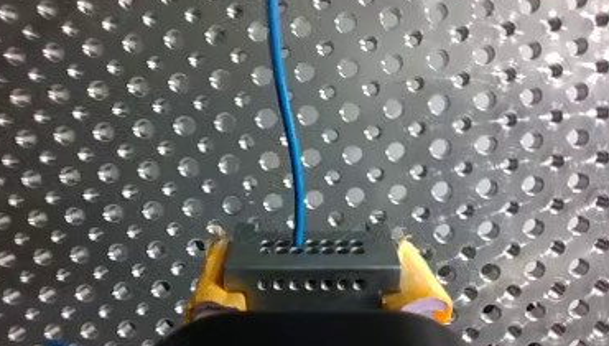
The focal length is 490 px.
**What's the straight distance from the dark connector block at (308, 261) over to the spot at pixel (362, 272)? Roughly is fine.**
13 millimeters.

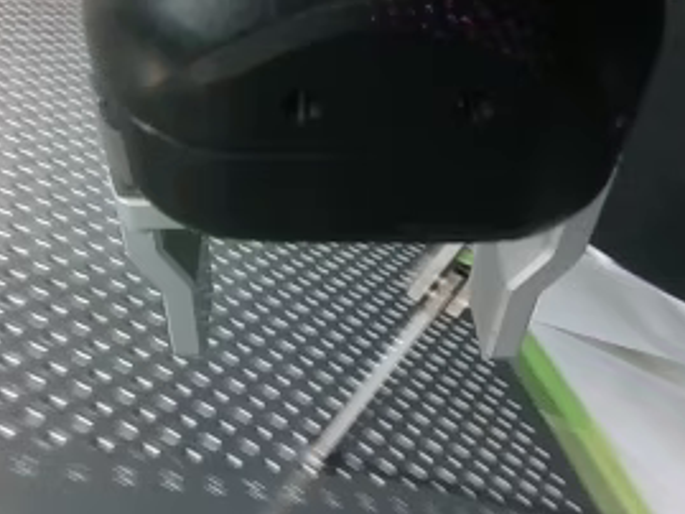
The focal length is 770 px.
**What's the straight distance from the thin metal post at (378, 377) over to the spot at pixel (77, 426)? Roughly is fine.**
194 millimeters.

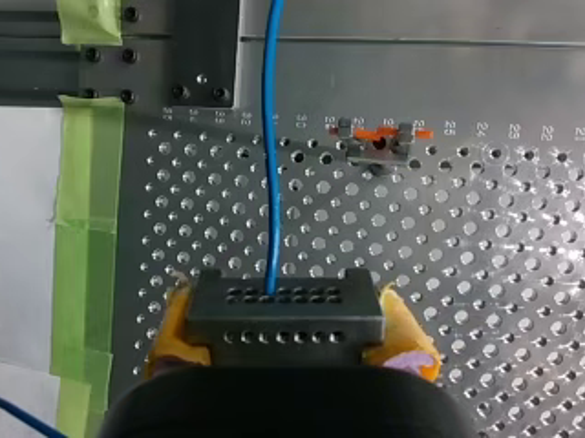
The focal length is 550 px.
**What's the straight distance from the table at (479, 274) over to the connector at (284, 316)? Roughly is fine.**
290 millimeters.

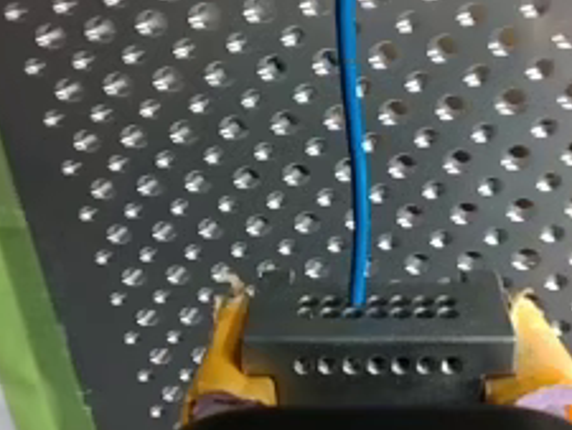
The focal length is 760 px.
**What's the straight distance from the spot at pixel (189, 131) over to the black connector at (377, 337)? Roughly is fine.**
195 millimeters.

